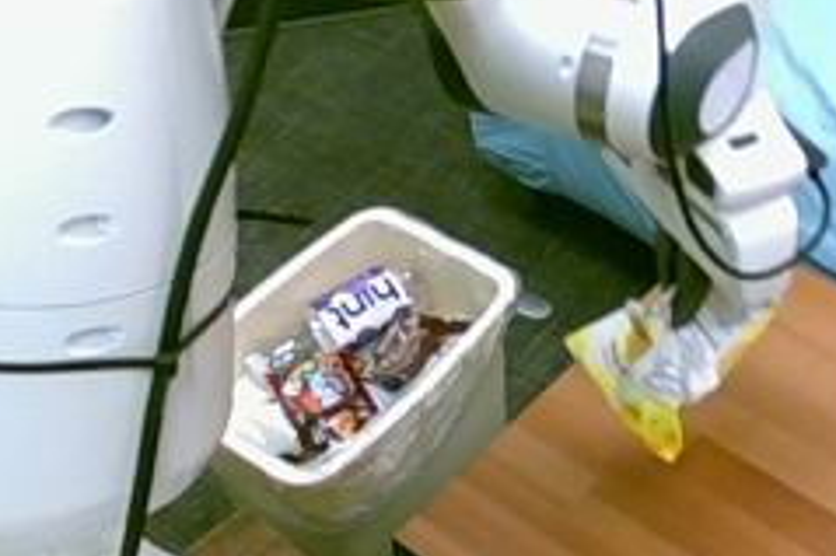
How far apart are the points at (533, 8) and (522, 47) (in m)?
0.023
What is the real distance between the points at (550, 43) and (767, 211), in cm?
18.8
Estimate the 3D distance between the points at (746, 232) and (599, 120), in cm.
14.1
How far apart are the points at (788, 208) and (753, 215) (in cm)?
2.5
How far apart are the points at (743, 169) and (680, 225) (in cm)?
10.3
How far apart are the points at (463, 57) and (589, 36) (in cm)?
7.7
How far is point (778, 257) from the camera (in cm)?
87.4
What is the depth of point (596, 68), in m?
0.751
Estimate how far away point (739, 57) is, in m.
0.769
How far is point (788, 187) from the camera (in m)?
0.856
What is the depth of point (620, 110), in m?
0.754
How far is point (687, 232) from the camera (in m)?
0.932
